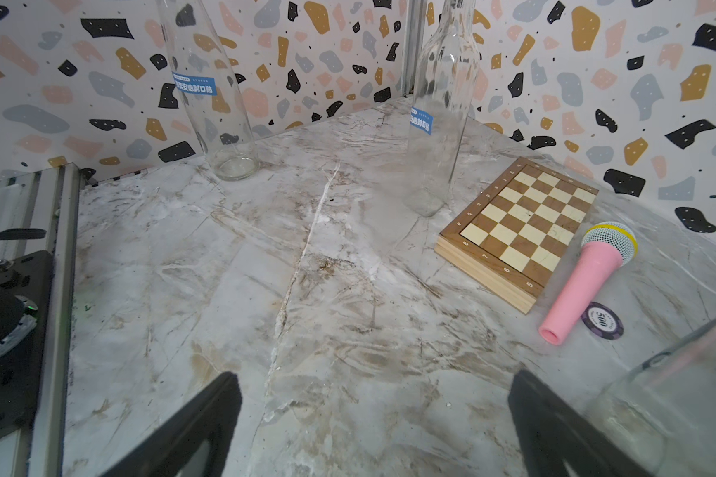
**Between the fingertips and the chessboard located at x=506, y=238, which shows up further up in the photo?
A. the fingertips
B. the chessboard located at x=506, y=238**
B

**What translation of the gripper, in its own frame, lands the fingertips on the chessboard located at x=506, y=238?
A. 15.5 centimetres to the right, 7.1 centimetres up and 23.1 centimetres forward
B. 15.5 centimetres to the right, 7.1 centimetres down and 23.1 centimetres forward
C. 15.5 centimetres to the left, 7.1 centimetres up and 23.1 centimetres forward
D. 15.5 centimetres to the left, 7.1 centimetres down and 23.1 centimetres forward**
B

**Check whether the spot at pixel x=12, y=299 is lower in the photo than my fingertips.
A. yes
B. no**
B

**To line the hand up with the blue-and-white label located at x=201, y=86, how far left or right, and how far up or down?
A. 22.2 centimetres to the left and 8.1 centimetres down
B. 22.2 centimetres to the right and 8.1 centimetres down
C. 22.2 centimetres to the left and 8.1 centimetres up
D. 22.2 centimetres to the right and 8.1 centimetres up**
C

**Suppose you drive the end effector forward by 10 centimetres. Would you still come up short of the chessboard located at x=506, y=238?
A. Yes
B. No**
A

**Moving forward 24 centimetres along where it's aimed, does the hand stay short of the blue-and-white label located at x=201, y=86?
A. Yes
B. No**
A

